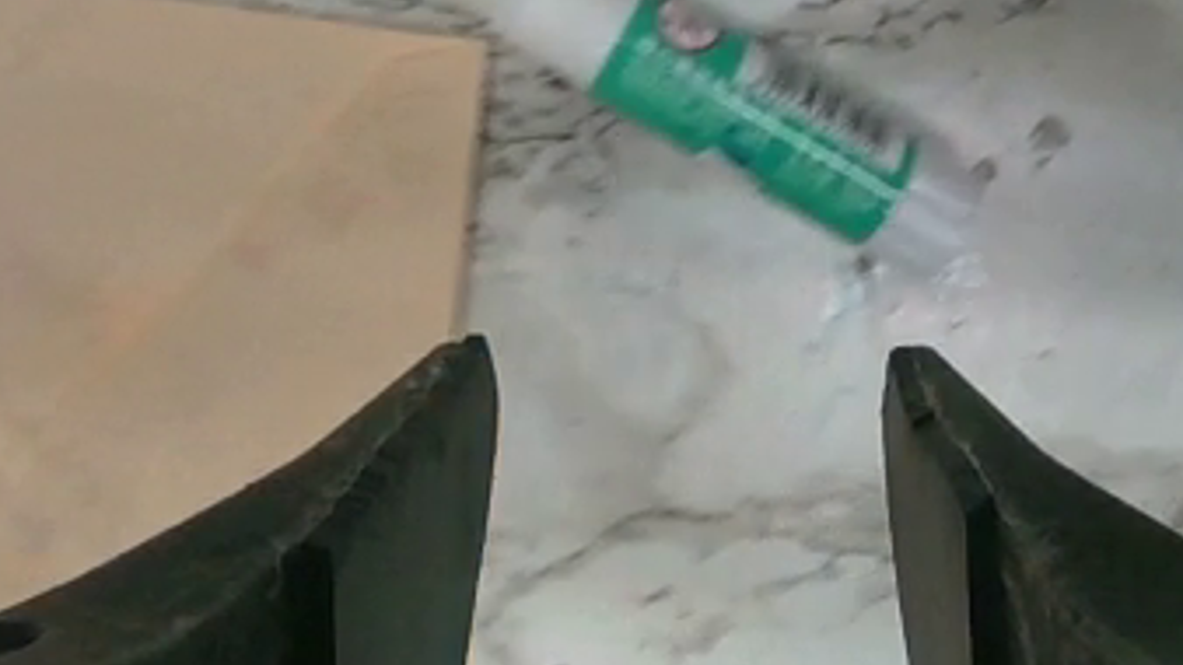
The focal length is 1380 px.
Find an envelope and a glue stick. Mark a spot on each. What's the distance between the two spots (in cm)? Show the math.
Envelope: at (85, 250), depth: about 21.5 cm
Glue stick: at (663, 57), depth: about 19.6 cm
Gap across the image: about 9.6 cm
Depth gap = 21.5 - 19.6 = 1.9 cm
Total distance = sqrt(gap across the image^2 + depth gap^2) = sqrt(9.6^2 + 1.9^2) = 9.8 cm
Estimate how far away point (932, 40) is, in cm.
21.8
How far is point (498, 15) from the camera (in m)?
0.212
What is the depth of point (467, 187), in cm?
21.8
